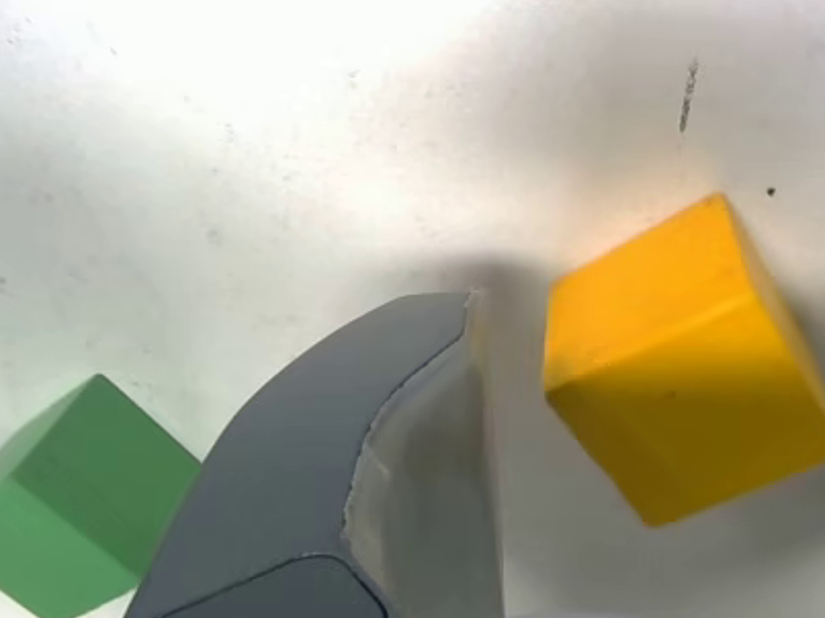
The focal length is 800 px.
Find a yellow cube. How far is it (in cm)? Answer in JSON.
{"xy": [680, 375], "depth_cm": 13.8}
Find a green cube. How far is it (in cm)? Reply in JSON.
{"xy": [62, 518], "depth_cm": 17.8}
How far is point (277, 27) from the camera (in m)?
0.15
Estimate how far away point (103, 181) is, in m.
0.17
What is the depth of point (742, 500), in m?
0.20
